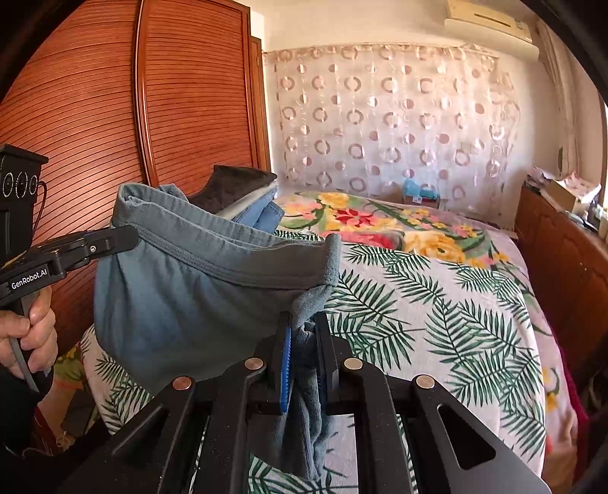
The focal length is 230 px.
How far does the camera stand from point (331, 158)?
77.61 inches

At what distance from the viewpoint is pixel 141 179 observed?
70.7 centimetres

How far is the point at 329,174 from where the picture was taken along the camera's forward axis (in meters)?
2.056

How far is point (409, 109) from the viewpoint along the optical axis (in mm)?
1463

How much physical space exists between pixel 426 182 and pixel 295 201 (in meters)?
1.175

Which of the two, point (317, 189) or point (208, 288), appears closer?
point (208, 288)

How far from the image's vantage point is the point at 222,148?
1047 mm

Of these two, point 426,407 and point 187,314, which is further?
point 187,314

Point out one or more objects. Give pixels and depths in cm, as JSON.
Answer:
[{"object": "soft blue-grey cotton pants", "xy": [182, 304], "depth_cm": 14.9}, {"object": "thick stitched waistband", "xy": [228, 255], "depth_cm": 15.5}]

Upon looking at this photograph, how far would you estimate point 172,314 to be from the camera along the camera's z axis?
14.6 centimetres

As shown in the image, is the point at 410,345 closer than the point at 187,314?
No

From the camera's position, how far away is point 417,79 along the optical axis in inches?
50.94

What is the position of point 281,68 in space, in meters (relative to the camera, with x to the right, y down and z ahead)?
(-0.156, -1.804, 1.700)

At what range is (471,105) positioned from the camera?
118.2 centimetres

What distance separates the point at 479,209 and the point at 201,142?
202.1 centimetres

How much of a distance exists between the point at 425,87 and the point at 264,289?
206.1 cm

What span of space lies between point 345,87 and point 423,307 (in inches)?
78.67

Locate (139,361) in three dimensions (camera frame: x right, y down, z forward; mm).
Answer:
(-116, 73, 137)
